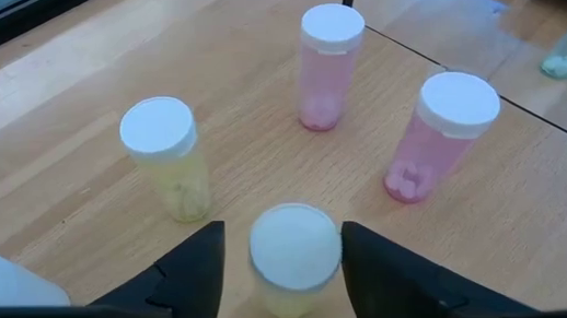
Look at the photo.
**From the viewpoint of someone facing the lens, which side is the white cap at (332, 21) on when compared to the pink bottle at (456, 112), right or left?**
right

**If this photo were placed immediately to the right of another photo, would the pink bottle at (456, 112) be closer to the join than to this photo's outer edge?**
no

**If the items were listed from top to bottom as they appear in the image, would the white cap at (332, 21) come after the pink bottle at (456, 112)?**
no

